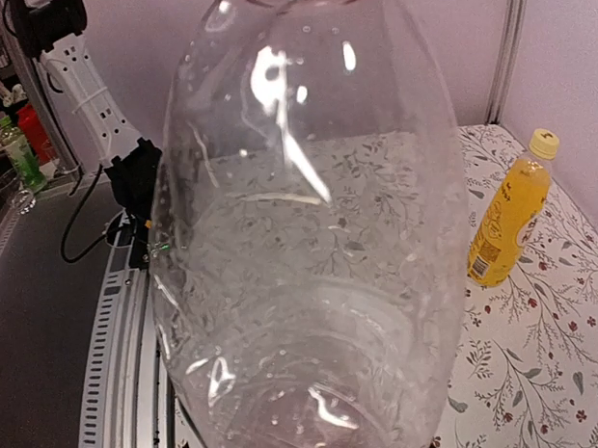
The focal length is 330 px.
The yellow cap seen at <543, 143> has a depth from the camera of 24.9 cm.
As the crow flies, the yellow cap seen at <543, 143> to pixel <557, 241> is 28.0 cm.
The camera is separated from pixel <111, 327> by 39.4 cm.
The depth of pixel <36, 292> is 44.0 cm.
Measured from the camera, pixel <183, 18> is 48.5 cm away.
The range from the camera to pixel <557, 241> is 42.4 cm.
